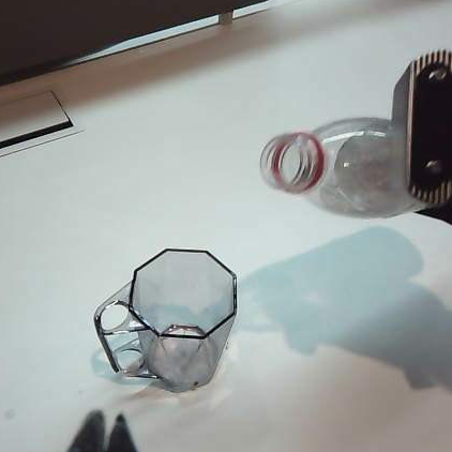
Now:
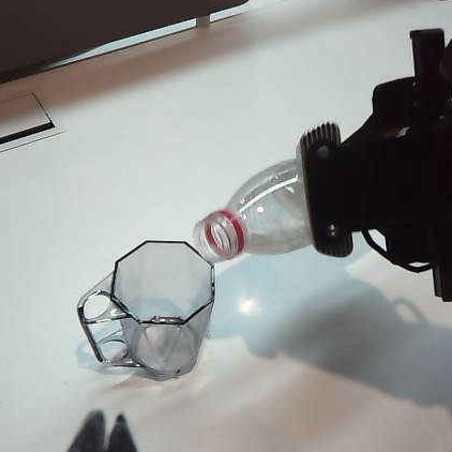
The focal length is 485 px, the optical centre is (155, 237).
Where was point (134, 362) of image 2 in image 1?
[150, 373]
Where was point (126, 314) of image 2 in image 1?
[145, 326]
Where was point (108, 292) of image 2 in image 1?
[126, 302]
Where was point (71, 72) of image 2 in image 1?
[88, 70]
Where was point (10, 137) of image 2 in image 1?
[25, 137]
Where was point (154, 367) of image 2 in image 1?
[171, 378]
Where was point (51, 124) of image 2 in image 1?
[69, 123]
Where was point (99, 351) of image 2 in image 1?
[114, 361]
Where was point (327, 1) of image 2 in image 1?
out of view
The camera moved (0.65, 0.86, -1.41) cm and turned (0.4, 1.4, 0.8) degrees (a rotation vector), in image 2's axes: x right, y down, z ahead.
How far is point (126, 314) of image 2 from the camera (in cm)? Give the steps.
In image 1: (145, 326)
Lens distortion: small
Corrected for the turn = (145, 326) rotated by (-0.4, -1.4, -0.8) degrees = (134, 330)
Disparity in y = 330 - 314 = 16 px
Pixels from centre = 330 - 237 = 93 px
Depth = (focal length × move down - pixels from centre × move ahead) / disparity = (485 × 0.86 - 93 × (-1.41)) / 16 = (417.1 - (-131.13)) / 16 = 548.23 / 16 = 34.3 cm
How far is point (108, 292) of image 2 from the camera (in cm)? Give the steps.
In image 1: (126, 302)
Lens distortion: small
Corrected for the turn = (126, 302) rotated by (-0.4, -1.4, -0.8) degrees = (115, 306)
Disparity in y = 306 - 292 = 14 px
Pixels from centre = 306 - 237 = 69 px
Depth = (focal length × move down - pixels from centre × move ahead) / disparity = (485 × 0.86 - 69 × (-1.41)) / 14 = (417.1 - (-97.29)) / 14 = 514.39 / 14 = 36.7 cm
